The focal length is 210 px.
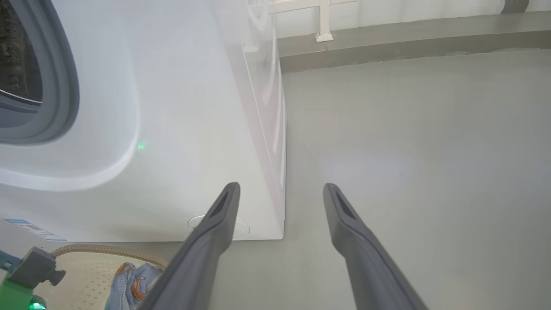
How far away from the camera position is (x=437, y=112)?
0.596 m

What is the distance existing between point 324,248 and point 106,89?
402 millimetres

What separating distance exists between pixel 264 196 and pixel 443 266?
0.326 metres

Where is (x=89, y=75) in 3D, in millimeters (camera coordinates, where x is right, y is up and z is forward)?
(-172, 75, 182)

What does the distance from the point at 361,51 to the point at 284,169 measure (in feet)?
2.092

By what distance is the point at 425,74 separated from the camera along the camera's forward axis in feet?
2.396

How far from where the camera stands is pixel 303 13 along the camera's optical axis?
854 mm

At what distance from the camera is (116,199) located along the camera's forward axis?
307 mm

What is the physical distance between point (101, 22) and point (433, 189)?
1.878ft

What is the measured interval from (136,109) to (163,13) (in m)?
0.094

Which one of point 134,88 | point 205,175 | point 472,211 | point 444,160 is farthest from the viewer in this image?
point 444,160

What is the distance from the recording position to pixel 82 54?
167 millimetres

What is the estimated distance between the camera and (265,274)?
1.255 ft

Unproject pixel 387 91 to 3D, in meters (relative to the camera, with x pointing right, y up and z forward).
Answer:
(0.371, 0.218, 0.698)

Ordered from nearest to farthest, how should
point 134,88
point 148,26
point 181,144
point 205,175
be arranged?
point 148,26 → point 134,88 → point 181,144 → point 205,175

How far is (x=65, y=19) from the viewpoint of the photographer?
14.7cm

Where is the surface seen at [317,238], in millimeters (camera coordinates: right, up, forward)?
(80, -160, 410)

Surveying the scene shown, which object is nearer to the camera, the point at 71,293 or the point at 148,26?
the point at 148,26

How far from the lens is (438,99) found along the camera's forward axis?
0.631 metres

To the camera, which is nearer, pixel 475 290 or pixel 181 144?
pixel 181 144

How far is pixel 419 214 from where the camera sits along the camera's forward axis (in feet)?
1.336

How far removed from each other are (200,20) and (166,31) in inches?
1.03
